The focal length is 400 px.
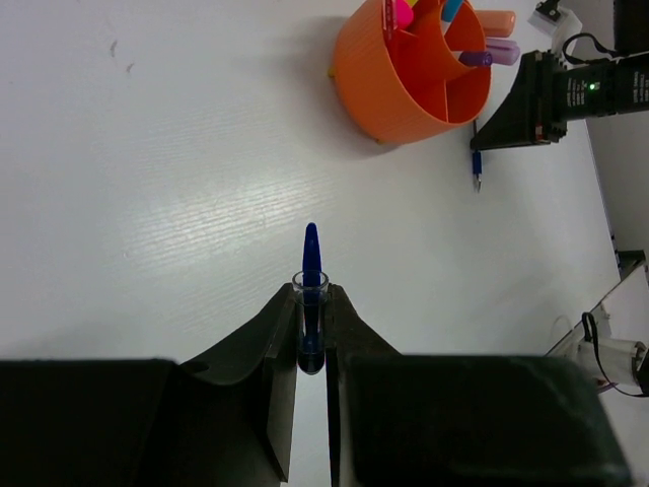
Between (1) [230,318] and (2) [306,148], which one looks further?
(2) [306,148]

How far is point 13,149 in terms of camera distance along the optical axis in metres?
0.26

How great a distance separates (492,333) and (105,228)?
1.529 ft

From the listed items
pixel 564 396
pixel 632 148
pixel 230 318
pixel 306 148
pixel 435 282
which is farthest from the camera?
pixel 632 148

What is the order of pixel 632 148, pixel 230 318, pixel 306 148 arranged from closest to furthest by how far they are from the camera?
pixel 230 318, pixel 306 148, pixel 632 148

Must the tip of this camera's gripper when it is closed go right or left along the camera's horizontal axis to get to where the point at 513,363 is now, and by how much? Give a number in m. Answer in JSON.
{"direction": "right", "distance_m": 0.023}

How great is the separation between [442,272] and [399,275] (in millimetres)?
72

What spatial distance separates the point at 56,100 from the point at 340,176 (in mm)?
244

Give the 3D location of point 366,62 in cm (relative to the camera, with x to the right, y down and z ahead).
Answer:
(3.4, -15.9, 34.8)

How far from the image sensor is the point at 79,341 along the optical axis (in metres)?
0.27

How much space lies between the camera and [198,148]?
0.33 m

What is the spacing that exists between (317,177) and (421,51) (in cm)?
14.6

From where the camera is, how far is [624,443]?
697 millimetres

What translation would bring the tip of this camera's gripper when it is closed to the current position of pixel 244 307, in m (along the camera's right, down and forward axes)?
(-0.065, 0.037, 0.192)

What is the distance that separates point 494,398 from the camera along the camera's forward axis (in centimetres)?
3.2

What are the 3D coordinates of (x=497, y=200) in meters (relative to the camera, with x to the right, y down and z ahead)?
(0.236, -0.061, 0.554)

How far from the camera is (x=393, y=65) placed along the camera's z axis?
351 millimetres

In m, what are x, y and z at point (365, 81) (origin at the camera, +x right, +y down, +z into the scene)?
(0.034, -0.147, 0.358)

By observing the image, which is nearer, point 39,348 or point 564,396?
point 564,396

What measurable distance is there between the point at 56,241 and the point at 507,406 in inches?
12.32

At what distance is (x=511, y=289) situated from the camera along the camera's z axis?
1.823 ft

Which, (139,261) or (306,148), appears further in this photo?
(306,148)

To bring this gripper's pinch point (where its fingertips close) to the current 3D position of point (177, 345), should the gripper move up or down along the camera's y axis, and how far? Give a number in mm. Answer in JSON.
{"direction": "down", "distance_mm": 61}

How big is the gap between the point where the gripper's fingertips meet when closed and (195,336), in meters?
0.20

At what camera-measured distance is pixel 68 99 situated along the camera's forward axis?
281 mm

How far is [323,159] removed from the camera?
1.307 ft

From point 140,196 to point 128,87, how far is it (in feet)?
0.28
